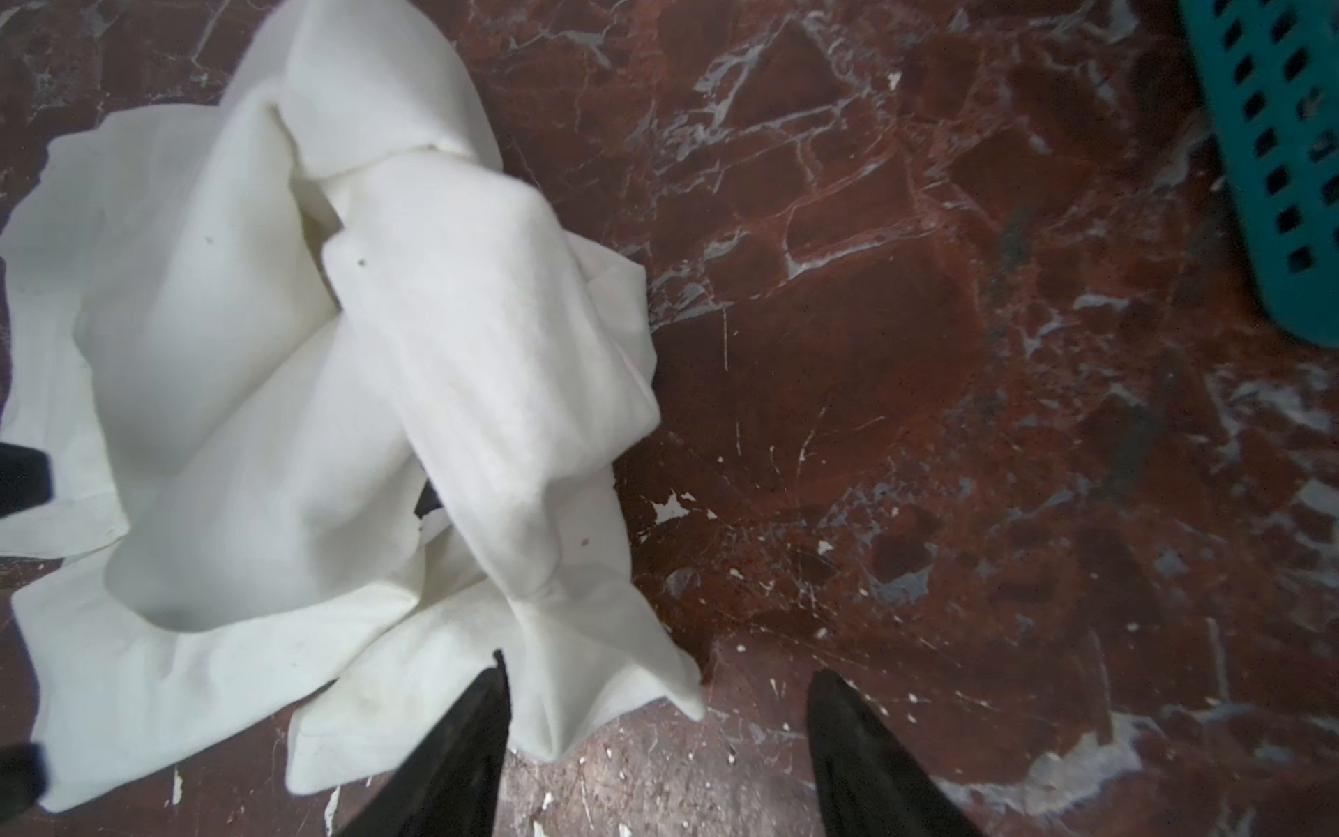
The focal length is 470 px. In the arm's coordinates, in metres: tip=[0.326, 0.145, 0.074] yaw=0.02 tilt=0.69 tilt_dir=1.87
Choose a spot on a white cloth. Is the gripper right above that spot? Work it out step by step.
White cloth: pixel (262, 399)
Where the gripper would land: (691, 621)
Gap right in the image ≈ -0.084 m
Gap up in the image ≈ 0.057 m
Image right, in the arm's axes = (cos(yaw), sin(yaw)) = (cos(0.02), sin(0.02)) = (1.000, 0.020)
Image up, in the arm's axes = (-sin(yaw), cos(yaw)) = (-0.020, 1.000)
Move = gap right × image right + gap up × image up = -0.084 × (1.000, 0.020) + 0.057 × (-0.020, 1.000) = (-0.085, 0.055) m
New position = tip + move = (0.326, 0.145) + (-0.085, 0.055) = (0.241, 0.200) m
Distance to move = √((-0.085)² + 0.055²) = 0.101 m
Lined up (within 0.02 m)? 0.101 ≥ 0.02, so no
